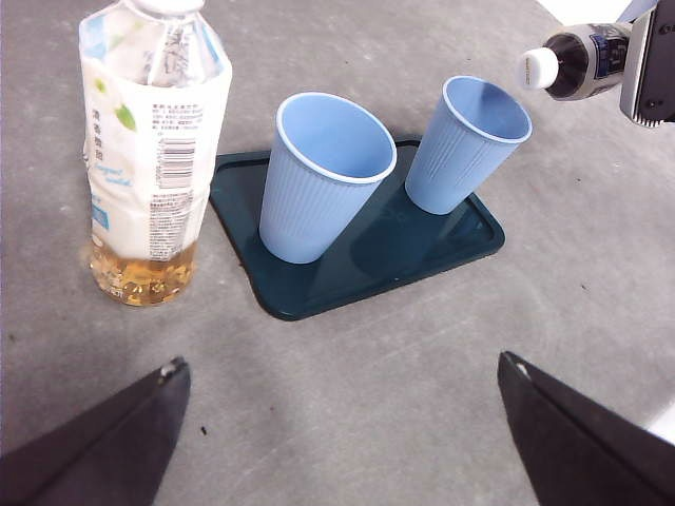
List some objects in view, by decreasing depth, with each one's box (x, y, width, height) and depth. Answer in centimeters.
1. light blue cup: [405, 76, 128, 139]; 45.0 cm
2. dark green tray: [211, 138, 293, 182]; 42.6 cm
3. clear plastic bottle: [516, 23, 115, 78]; 37.8 cm
4. light blue cup: [259, 93, 138, 171]; 36.3 cm
5. clear plastic bottle: [80, 0, 152, 306]; 19.8 cm

